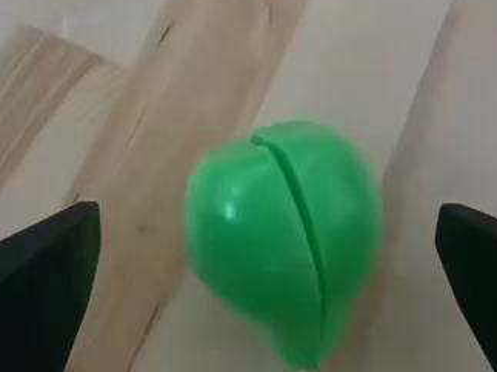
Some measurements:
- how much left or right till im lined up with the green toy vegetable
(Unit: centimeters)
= right by 0.2
